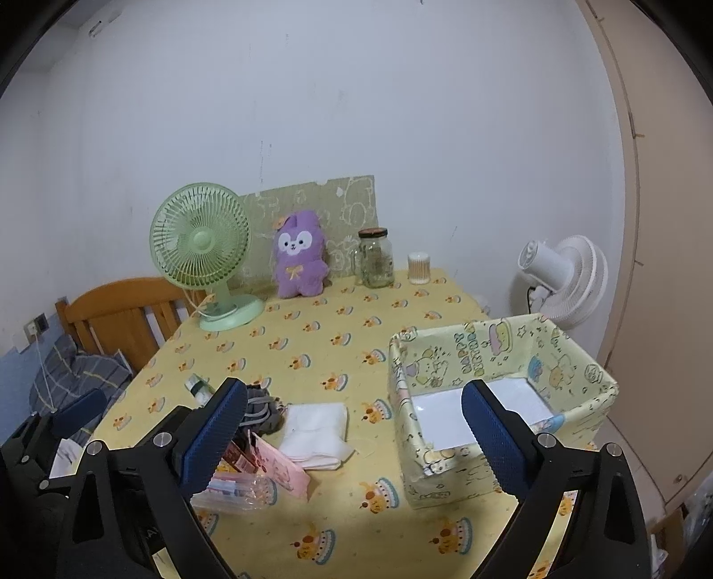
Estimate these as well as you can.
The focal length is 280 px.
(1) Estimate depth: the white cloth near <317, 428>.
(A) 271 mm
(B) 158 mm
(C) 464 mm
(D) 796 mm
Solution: A
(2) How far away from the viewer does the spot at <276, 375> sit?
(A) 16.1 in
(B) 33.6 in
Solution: A
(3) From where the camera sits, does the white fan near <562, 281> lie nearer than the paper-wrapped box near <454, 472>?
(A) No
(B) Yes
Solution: A
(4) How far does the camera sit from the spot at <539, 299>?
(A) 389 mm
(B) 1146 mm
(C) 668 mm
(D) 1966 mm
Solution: C
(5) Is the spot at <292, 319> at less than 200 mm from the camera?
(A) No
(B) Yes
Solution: A
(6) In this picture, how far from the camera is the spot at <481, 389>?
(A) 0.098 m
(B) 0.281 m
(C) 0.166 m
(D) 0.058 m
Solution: A
